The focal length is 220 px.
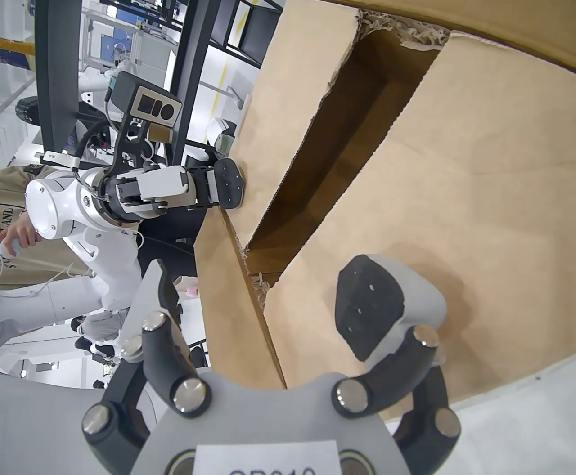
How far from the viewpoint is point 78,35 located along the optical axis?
0.540 m

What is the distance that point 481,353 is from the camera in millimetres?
84

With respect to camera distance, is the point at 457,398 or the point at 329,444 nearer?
the point at 329,444

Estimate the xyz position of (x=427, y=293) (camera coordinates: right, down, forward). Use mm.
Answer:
(50, 20, 74)

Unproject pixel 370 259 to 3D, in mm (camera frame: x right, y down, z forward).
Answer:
(36, 10, 89)

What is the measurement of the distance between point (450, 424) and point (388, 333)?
0.027 m

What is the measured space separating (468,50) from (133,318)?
17.8 centimetres

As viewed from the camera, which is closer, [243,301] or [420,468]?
[420,468]

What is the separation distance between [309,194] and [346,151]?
0.090m

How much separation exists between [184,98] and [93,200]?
0.538 m

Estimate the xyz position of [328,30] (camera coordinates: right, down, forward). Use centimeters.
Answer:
(3.2, -14.5, 14.6)

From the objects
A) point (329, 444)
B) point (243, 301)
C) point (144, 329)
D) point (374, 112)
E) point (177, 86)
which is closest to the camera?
point (329, 444)

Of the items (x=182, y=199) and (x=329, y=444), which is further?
(x=182, y=199)

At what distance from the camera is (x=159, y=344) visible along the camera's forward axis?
6.8 cm

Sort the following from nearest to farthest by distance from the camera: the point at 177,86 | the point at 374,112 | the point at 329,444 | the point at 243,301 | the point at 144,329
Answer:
the point at 329,444, the point at 144,329, the point at 243,301, the point at 374,112, the point at 177,86

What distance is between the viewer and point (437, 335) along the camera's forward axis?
0.067 meters

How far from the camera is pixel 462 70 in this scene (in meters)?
0.088

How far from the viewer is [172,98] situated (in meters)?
0.239

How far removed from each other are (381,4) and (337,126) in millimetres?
199

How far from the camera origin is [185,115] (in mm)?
630

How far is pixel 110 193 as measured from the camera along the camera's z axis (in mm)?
232

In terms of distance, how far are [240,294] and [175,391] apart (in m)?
0.183

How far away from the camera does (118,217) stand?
0.262 meters
